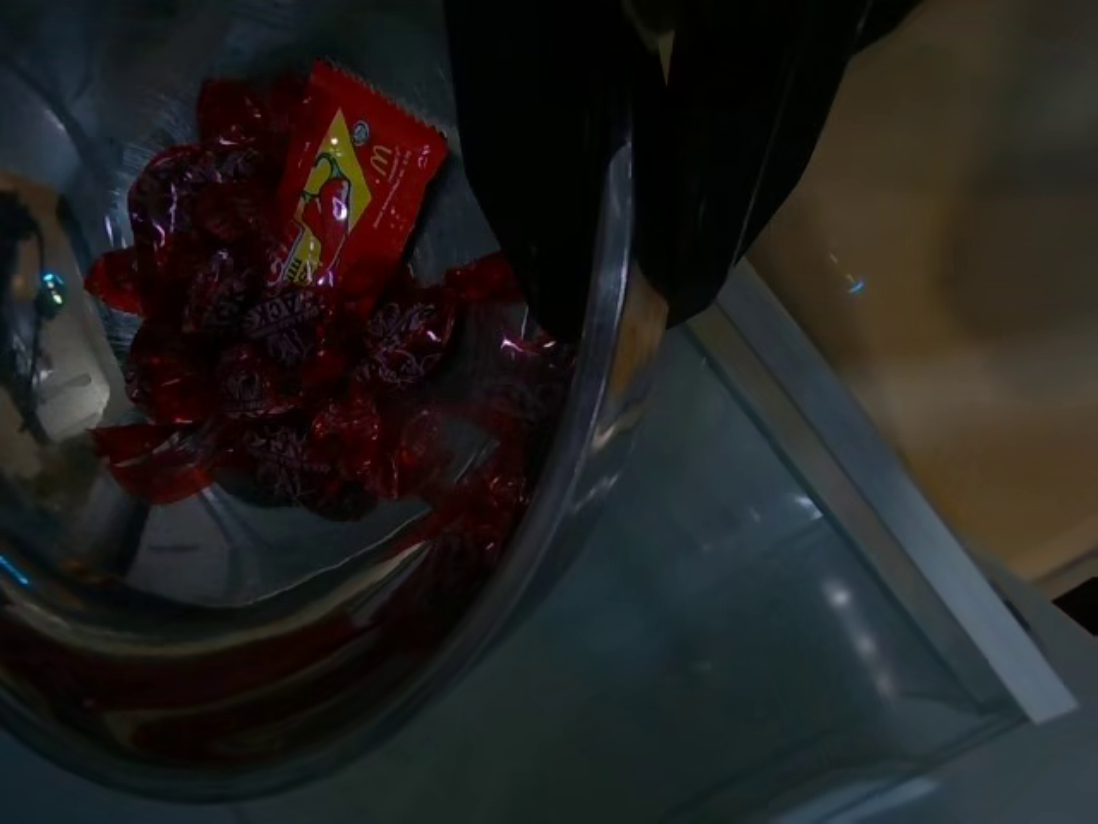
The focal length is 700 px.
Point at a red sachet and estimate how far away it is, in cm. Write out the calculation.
Location: (364, 162)
Endpoints: (321, 286), (383, 98)
Apparent size = √((383 − 321)² + (286 − 98)²) = 198 px
True size ≈ 3.9 cm
Depth = focal length × true size ÷ apparent size = 700 × 3.9 ÷ 198 = 13.8 cm
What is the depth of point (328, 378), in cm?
14.3
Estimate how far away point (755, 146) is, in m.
0.064
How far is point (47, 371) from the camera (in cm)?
16.8
